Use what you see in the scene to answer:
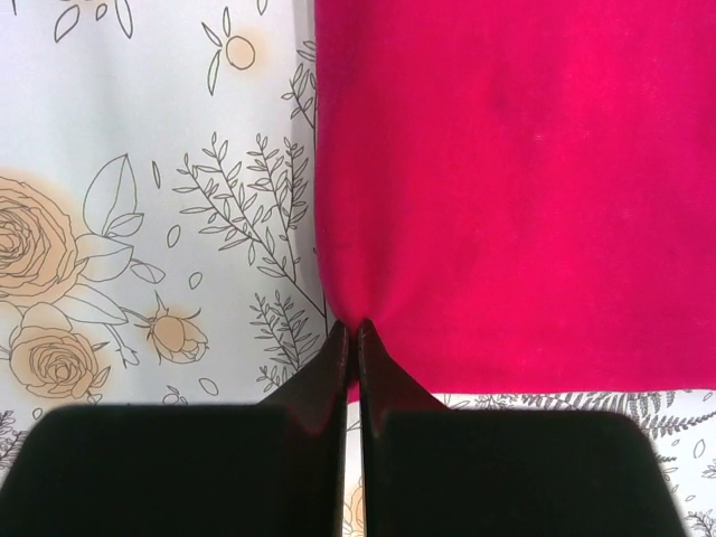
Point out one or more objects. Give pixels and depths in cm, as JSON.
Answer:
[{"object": "crimson cloth", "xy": [502, 169], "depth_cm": 13.9}]

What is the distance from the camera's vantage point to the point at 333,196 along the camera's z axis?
0.449 feet

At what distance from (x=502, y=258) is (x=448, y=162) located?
3.8cm

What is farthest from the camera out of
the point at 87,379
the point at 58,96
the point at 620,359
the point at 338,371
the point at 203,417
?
the point at 620,359

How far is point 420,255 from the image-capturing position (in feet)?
0.476

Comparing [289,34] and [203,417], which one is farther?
[289,34]

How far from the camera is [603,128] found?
0.139 metres

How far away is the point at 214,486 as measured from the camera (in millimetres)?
30

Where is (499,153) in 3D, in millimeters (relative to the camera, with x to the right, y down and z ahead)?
(44, -38, 138)

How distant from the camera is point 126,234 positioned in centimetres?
13.3

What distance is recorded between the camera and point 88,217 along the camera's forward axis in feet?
0.425

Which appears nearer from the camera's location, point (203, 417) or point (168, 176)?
point (203, 417)

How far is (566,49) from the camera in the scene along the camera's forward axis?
0.130 m

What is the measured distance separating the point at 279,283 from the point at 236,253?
0.055ft

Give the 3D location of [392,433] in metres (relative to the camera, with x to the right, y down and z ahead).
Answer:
(0.003, 0.012, 0.033)

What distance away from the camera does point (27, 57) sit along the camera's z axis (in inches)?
4.51

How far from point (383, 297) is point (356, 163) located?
0.145 feet
